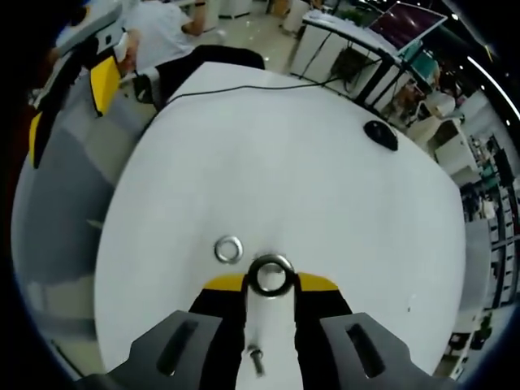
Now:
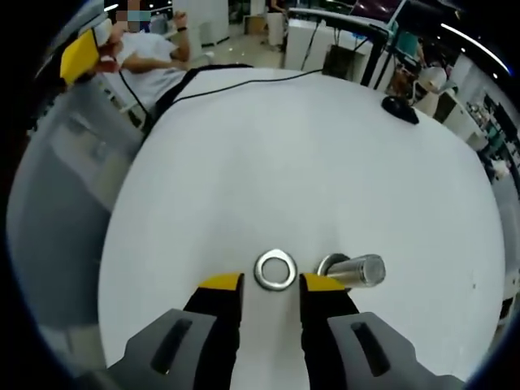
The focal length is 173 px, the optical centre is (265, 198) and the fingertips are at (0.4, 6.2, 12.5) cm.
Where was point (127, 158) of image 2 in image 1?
[129, 138]
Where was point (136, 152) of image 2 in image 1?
[138, 138]
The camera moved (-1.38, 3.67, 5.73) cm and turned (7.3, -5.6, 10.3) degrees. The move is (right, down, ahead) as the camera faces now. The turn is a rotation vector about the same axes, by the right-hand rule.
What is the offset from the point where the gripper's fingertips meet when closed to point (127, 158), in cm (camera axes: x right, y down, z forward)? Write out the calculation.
In image 1: (129, 138)
Lens distortion: too large to triangulate
Estimated depth ~ 19.2 cm
Right of the camera ~ -20.8 cm
Down from the camera ~ -6.1 cm
Offset = (right, down, depth) - fingertips = (-20.8, -6.1, 19.2) - (0.4, 6.2, 12.5) = (-21.2, -12.3, 6.7) cm
Is that point where the fingertips would close? no
